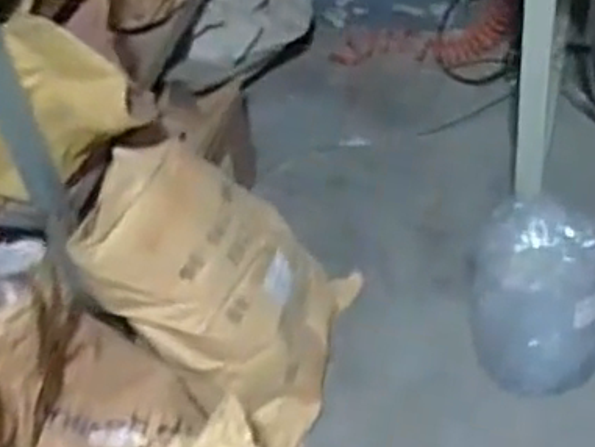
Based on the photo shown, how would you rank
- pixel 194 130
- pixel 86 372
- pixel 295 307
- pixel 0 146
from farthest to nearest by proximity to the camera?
pixel 194 130
pixel 295 307
pixel 0 146
pixel 86 372

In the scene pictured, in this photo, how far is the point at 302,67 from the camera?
2292 millimetres

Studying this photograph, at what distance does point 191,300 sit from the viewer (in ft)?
4.650

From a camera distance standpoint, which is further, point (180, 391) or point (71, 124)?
point (180, 391)

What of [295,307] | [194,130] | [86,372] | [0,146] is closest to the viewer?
[86,372]

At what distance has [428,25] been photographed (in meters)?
2.299

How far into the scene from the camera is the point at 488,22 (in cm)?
227.0

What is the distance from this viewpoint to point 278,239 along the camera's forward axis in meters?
1.566

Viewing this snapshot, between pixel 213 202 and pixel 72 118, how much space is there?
0.239 metres

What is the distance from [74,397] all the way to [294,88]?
1.236 m

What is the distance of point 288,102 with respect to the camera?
229.3 cm

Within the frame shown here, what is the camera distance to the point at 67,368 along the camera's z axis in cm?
121.9

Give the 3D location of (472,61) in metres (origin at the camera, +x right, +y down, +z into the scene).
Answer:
(0.431, -0.399, 2.267)

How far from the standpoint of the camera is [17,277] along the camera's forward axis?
101.7cm

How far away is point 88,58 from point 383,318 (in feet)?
2.406

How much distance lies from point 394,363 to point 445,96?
0.872 m

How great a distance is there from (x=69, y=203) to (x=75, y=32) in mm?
311

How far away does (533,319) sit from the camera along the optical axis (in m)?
1.477

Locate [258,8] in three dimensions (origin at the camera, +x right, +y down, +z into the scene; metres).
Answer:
(-0.086, -0.473, 2.056)

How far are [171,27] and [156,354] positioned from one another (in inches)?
23.79

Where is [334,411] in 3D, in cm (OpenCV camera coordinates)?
(6.5, 31.2, 159.7)

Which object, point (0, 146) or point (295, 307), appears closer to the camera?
point (0, 146)
